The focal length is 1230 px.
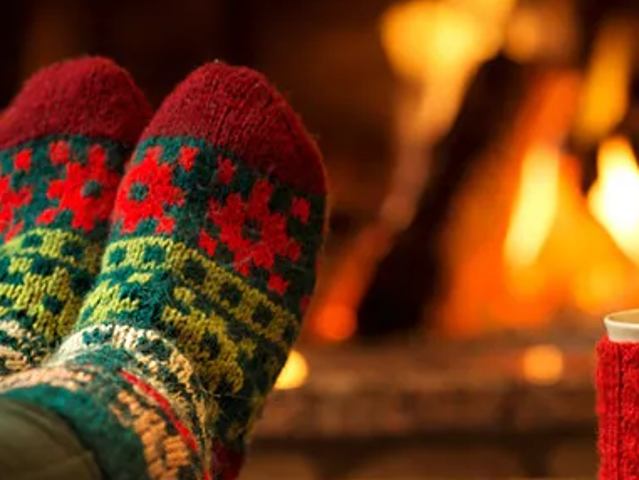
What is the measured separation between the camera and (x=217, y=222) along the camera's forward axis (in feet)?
2.45

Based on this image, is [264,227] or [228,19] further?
[228,19]

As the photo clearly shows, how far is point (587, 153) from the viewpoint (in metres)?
1.38

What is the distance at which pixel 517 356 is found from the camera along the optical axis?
4.13ft

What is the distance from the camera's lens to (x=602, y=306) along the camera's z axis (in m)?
1.38

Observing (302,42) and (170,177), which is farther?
(302,42)

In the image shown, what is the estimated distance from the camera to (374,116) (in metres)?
1.41

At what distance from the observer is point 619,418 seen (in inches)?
20.8

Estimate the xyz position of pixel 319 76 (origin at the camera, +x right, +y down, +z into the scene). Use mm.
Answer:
(0, -187, 1412)

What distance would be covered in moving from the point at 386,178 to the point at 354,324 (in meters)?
0.17

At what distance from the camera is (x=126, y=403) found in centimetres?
51

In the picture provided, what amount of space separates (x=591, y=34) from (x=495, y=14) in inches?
4.2

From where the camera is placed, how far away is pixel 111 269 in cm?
70

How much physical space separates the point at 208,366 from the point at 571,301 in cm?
80

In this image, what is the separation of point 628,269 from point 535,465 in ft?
1.05

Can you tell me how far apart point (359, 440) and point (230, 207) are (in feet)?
1.54

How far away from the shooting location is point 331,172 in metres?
1.42

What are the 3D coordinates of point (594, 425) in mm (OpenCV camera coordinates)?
(251, 169, 1137)

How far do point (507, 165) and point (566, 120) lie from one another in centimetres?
8

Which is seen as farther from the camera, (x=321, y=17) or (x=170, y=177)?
(x=321, y=17)

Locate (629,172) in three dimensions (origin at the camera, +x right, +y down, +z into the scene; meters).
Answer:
(0.34, -0.08, 1.38)
